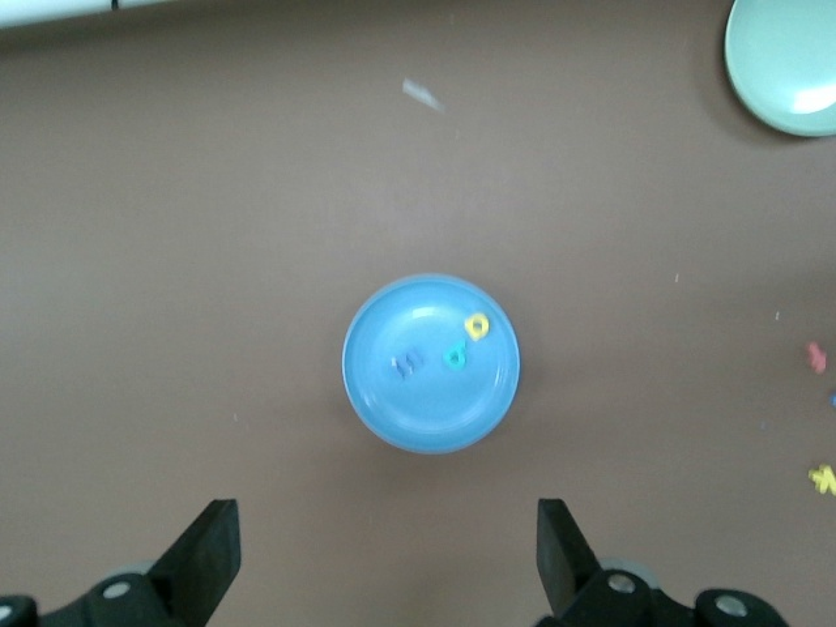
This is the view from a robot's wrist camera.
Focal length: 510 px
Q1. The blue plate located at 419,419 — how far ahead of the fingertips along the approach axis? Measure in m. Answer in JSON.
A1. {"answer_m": 0.411}

